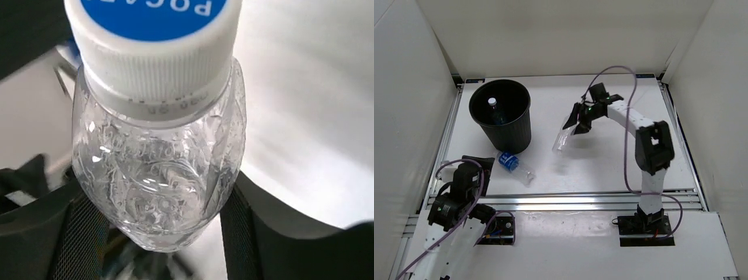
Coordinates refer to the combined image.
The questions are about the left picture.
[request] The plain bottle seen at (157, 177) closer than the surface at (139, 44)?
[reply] No.
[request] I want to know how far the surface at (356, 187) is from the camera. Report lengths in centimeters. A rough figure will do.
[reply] 24 centimeters.
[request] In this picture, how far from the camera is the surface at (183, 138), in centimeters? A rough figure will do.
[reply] 9 centimeters.
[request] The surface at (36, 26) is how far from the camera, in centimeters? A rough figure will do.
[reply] 24 centimeters.
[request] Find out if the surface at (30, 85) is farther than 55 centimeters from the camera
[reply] Yes.
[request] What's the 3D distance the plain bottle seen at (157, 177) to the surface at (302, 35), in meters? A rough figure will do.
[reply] 0.15 meters.
